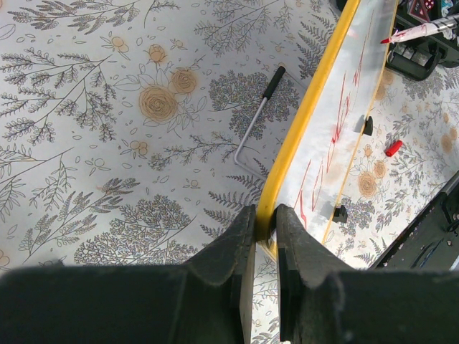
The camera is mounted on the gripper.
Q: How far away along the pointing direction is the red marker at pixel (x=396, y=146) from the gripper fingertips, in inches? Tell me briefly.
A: 11.5 inches more.
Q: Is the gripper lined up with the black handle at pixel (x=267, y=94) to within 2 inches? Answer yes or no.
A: No.
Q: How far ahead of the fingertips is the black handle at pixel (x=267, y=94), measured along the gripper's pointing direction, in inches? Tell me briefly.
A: Roughly 10.0 inches ahead of the tips.
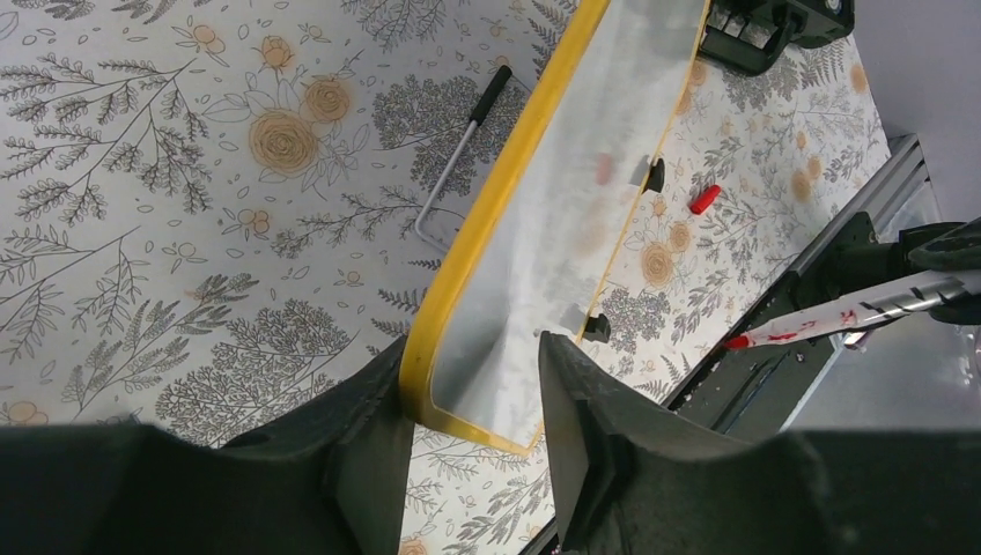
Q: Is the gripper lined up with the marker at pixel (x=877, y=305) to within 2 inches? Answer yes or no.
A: No.
